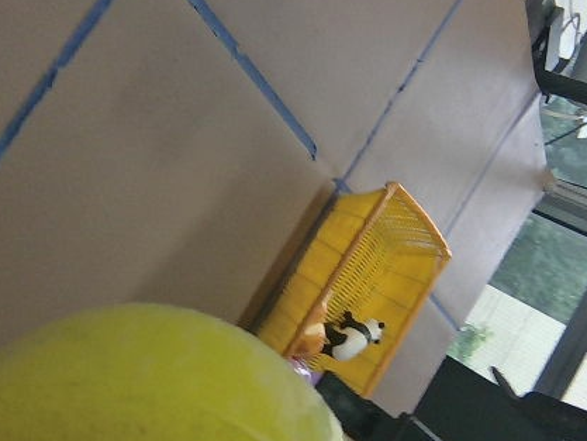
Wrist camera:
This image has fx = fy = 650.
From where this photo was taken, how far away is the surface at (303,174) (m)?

about 0.696 meters

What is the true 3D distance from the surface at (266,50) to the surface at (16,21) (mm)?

about 233 millimeters

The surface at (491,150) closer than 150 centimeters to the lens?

yes

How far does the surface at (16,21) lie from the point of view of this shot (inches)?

about 14.9 inches

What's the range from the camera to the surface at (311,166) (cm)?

about 70.3 centimeters

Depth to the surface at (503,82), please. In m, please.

about 1.032 meters

